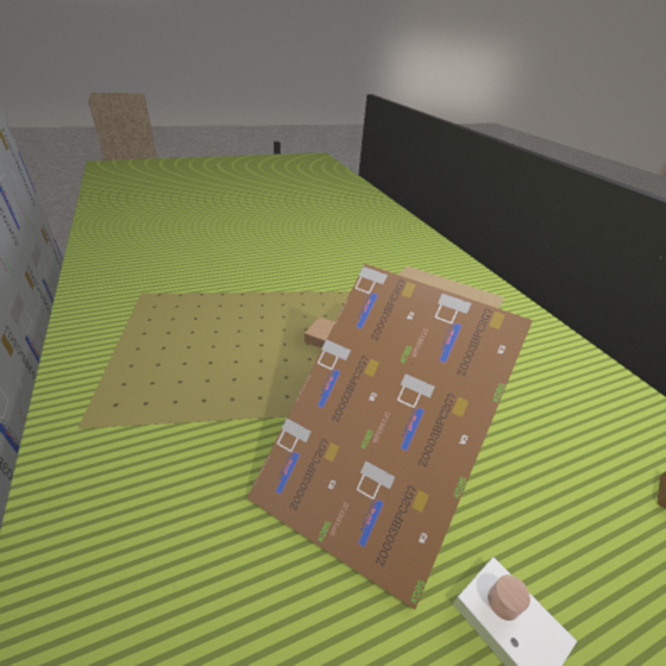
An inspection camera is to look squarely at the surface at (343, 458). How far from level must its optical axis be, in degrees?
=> 52 degrees
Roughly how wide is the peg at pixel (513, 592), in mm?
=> 23 mm
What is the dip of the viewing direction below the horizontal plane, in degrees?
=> 39 degrees
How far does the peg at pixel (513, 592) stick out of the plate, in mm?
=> 20 mm
